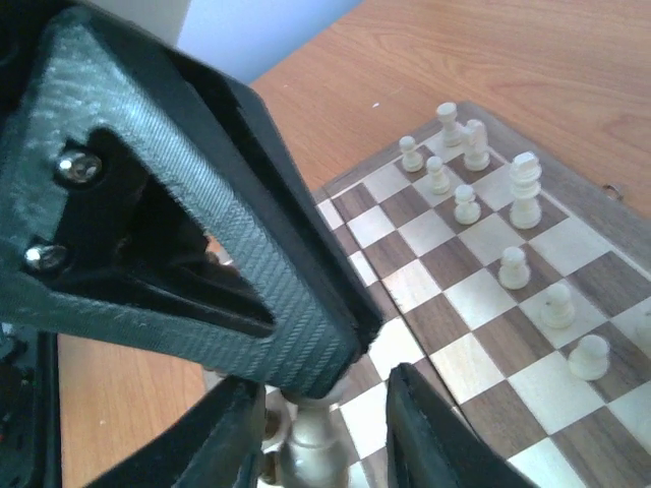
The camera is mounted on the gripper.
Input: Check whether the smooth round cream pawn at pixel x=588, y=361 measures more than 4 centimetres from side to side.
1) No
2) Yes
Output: 1
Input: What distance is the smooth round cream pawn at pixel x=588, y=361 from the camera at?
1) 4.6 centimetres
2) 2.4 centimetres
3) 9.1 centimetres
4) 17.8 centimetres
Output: 4
